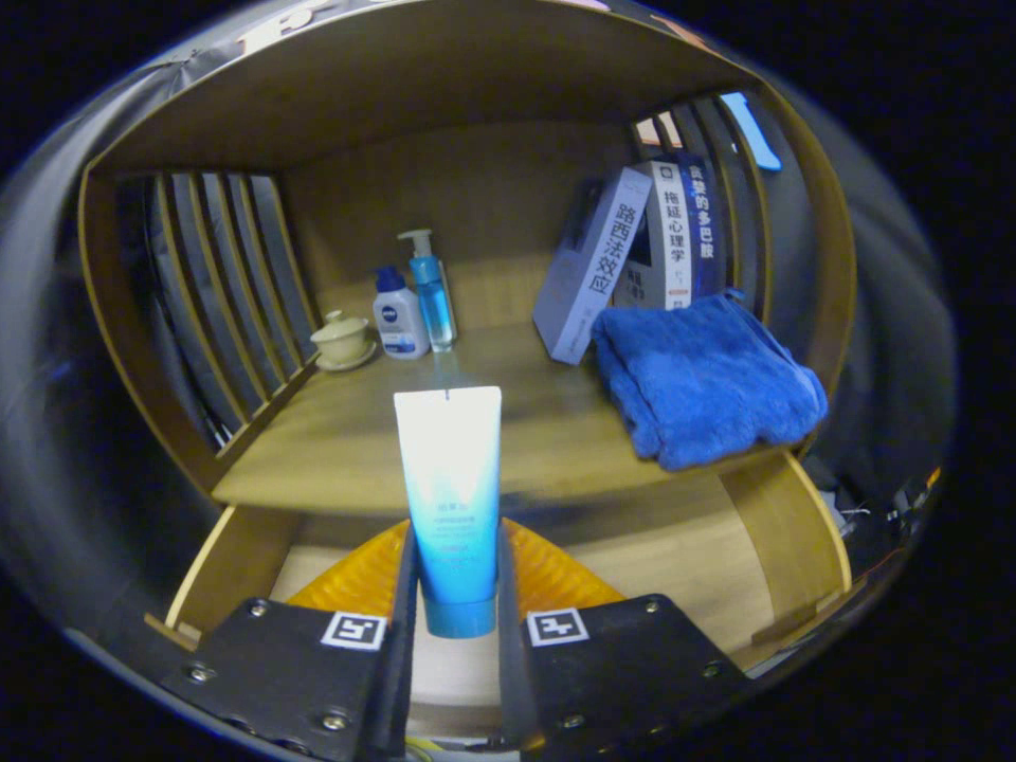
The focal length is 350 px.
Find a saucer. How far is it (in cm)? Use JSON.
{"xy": [348, 365], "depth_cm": 43.3}
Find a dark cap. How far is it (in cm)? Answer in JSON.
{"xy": [387, 279], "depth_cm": 38.7}
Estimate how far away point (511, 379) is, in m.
0.349
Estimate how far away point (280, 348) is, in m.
0.404
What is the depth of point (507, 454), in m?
0.248
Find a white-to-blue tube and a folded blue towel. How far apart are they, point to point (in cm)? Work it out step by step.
White-to-blue tube: at (451, 497), depth ≈ 11.9 cm
Folded blue towel: at (705, 386), depth ≈ 18.2 cm
Difference across the image ≈ 16.8 cm
Depth difference = 18.2 - 11.9 = 6.3 cm
Straight-line distance = √(difference across the image² + depth difference²) = √(16.8² + 6.3²) = 17.9 cm
